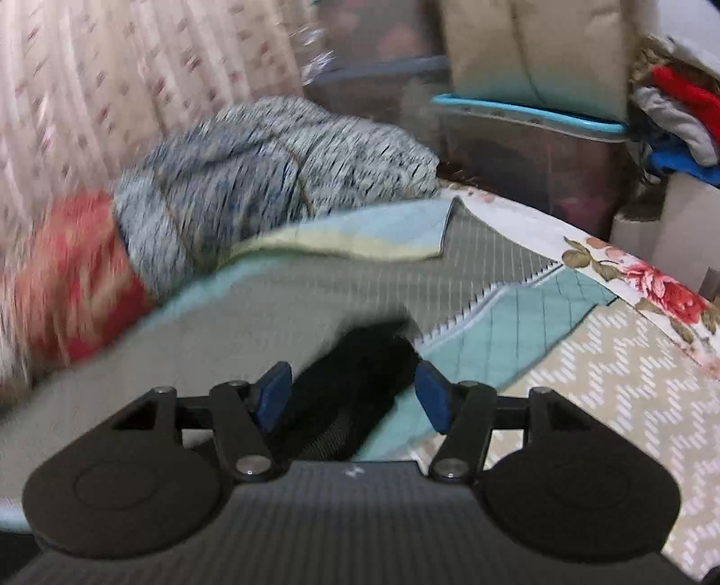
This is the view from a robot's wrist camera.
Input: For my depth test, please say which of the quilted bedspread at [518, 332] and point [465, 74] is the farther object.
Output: Point [465, 74]
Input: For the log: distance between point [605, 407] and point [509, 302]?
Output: Around 13.2 cm
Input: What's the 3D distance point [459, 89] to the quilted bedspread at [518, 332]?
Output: Around 45.9 cm
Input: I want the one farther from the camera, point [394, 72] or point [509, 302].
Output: Point [394, 72]
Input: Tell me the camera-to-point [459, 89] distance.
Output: Around 49.7 cm
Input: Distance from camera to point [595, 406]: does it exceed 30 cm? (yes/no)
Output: No
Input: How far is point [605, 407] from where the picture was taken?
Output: Around 17.6 cm
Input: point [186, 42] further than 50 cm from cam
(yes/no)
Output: Yes
